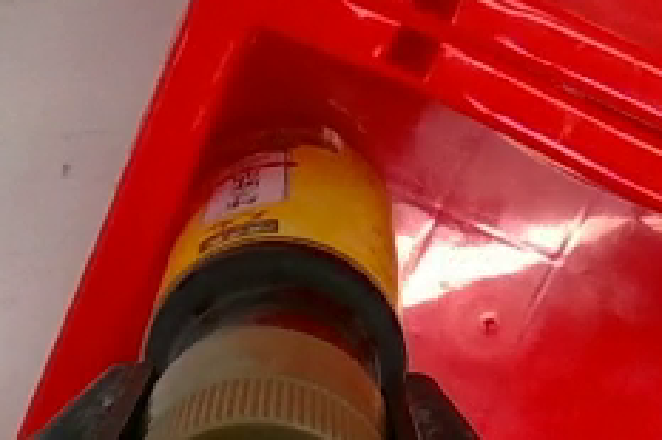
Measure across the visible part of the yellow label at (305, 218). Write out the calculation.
Actual size ~ 3.4 cm
Opposite edges: (192, 213), (391, 222)
Size in the image = sqrt((391 - 192)**2 + (222 - 213)**2) = 199 px
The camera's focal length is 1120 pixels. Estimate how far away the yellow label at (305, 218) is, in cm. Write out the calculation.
Depth = focal length * actual size / size in the image = 1120 * 3.4 / 199 = 19.1 cm
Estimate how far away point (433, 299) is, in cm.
26.8
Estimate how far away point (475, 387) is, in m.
0.28
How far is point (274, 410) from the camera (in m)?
0.11
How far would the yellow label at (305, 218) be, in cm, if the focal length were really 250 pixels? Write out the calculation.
Depth = focal length * actual size / size in the image = 250 * 3.4 / 199 = 4.3 cm
